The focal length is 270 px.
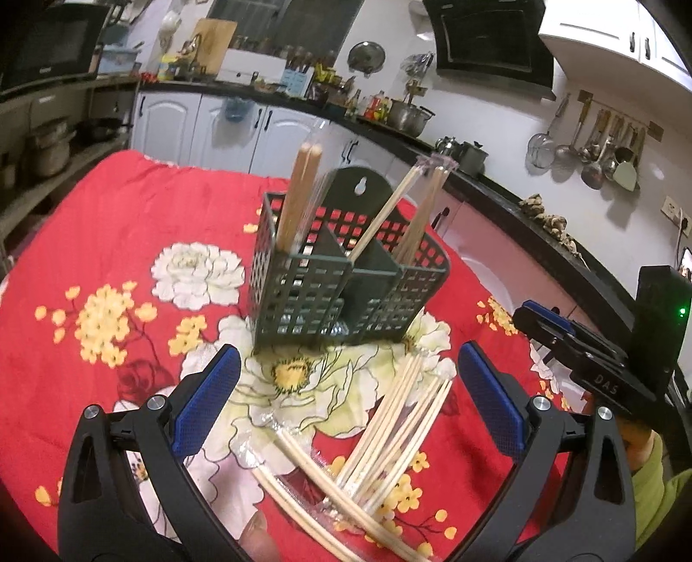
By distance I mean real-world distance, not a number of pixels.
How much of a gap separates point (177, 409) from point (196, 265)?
9.66 inches

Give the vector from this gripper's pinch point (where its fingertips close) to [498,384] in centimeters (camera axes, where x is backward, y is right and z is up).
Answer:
(5.6, 5.2, -0.2)

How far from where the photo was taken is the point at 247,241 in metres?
0.342

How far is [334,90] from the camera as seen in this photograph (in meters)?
1.717

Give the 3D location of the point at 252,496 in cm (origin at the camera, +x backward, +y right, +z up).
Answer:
(-12.4, -6.3, -14.8)

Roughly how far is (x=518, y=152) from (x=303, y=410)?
52.01 inches

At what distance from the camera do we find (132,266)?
0.746 ft

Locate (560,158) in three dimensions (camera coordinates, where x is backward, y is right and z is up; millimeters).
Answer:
(-746, 882, 478)

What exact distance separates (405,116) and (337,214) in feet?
4.280

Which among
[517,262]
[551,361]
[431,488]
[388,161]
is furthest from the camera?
[388,161]

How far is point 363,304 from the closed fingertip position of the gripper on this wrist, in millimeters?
120

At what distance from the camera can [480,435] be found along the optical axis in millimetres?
225

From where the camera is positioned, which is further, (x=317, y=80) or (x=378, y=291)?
(x=317, y=80)

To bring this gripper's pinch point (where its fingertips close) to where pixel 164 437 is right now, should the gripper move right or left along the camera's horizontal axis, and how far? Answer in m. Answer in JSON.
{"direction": "left", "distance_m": 0.049}

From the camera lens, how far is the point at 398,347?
29.0 cm

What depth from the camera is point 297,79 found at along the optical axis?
163.7cm

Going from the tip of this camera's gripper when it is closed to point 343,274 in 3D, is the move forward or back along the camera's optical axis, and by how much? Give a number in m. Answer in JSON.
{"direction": "forward", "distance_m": 0.076}

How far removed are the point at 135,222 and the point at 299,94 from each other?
1.949 metres

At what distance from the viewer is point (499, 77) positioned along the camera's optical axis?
0.908 metres

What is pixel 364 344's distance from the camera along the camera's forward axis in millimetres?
270

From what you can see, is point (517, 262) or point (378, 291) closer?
point (378, 291)

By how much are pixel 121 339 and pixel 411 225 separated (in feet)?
1.042

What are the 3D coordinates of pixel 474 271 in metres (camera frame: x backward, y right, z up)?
(-0.584, 0.307, 0.010)

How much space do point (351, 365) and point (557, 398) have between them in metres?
0.370

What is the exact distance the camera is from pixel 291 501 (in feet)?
0.424

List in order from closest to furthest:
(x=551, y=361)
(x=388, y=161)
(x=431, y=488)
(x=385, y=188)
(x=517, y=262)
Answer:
(x=431, y=488)
(x=385, y=188)
(x=551, y=361)
(x=517, y=262)
(x=388, y=161)
